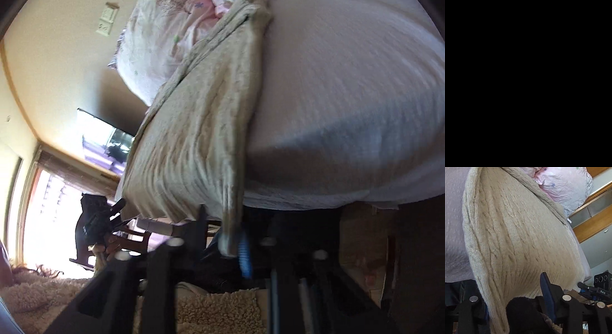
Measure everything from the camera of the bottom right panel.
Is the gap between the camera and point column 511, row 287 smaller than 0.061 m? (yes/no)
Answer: No
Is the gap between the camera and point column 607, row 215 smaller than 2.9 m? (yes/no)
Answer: Yes
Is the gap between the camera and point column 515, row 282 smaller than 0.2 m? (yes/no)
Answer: Yes
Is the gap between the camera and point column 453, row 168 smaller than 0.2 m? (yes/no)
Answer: Yes
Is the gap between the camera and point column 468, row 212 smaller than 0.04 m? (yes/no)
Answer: No
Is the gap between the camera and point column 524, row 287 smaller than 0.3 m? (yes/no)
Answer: Yes
